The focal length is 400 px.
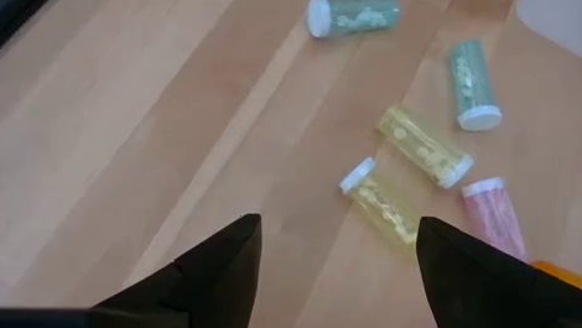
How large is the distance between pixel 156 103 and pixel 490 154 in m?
0.229

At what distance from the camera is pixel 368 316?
233 millimetres

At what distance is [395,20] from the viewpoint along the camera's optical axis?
29.1 cm

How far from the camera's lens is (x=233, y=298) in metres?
0.080

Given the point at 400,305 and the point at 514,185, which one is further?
the point at 514,185

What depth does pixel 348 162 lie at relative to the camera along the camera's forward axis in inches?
10.26

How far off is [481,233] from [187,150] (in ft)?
0.626

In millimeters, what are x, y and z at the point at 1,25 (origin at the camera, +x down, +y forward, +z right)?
(-83, 245, -174)

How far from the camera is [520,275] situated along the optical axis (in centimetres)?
6.7

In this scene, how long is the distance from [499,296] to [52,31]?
0.952 feet

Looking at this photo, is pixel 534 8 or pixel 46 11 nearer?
pixel 46 11

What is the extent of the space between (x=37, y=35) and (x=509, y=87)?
33.0cm

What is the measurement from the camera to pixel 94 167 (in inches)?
9.35

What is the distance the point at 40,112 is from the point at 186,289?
0.744 ft

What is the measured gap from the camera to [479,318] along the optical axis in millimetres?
71

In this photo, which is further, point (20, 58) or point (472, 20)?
point (472, 20)

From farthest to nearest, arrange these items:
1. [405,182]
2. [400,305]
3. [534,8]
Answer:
1. [534,8]
2. [405,182]
3. [400,305]

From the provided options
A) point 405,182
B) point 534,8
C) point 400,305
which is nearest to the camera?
point 400,305

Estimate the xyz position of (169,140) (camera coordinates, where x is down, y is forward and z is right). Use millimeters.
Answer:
(-14, 249, -75)

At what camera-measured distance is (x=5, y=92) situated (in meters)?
0.244

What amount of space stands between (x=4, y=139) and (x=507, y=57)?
34.9 centimetres

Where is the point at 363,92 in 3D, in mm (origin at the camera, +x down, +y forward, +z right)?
(-50, 278, 51)

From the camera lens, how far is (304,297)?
23.1cm
